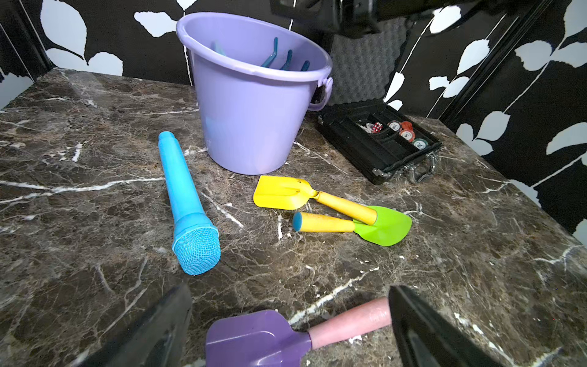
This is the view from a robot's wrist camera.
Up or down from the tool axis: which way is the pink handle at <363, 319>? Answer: Down.
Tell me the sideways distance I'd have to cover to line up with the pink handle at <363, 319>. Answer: Right by 81 mm.
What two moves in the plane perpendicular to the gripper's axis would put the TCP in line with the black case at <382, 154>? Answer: Right by 214 mm; down by 79 mm.
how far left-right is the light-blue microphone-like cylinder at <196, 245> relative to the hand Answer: Left by 95 mm.
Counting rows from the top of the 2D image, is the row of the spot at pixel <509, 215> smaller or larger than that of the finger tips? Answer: Smaller.
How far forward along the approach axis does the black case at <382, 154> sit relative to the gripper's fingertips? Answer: 377 mm.
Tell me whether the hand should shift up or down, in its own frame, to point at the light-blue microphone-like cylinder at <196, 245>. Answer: Down.
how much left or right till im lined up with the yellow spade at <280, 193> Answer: Left by 12 mm.
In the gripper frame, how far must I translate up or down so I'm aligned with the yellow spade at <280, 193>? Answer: Down by 74 mm.
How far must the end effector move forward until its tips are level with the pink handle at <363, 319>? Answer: 71 mm.
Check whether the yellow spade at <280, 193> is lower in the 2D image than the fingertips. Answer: No.
